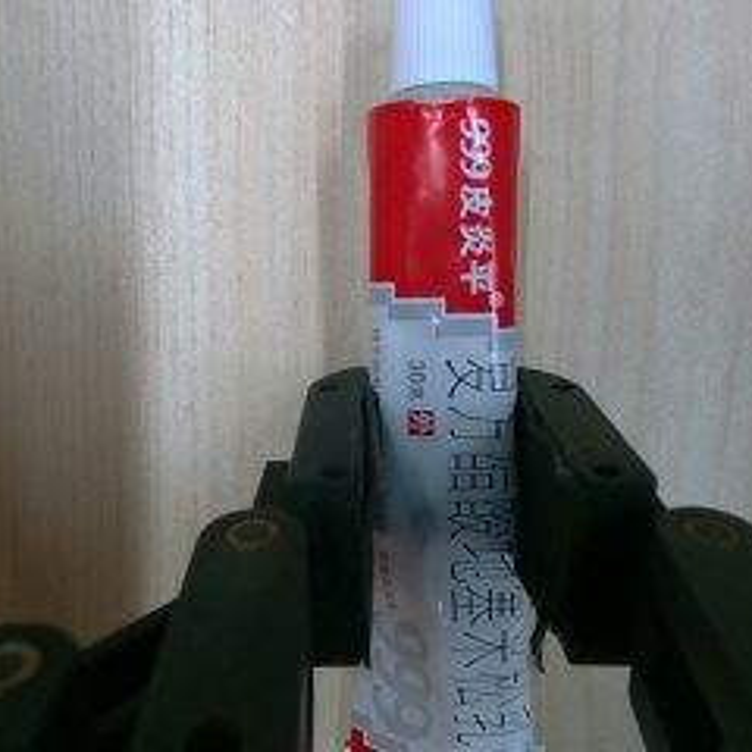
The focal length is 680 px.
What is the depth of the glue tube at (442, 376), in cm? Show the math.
True span ~ 1.7 cm
Edge pixels: (374, 376), (515, 376)
Apparent span = 515 - 374 = 141 px
Distance = focal length * true span / apparent span = 680 * 1.7 / 141 = 8.2 cm
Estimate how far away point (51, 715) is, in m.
0.05
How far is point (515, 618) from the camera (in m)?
0.08
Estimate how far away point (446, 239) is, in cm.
7.6
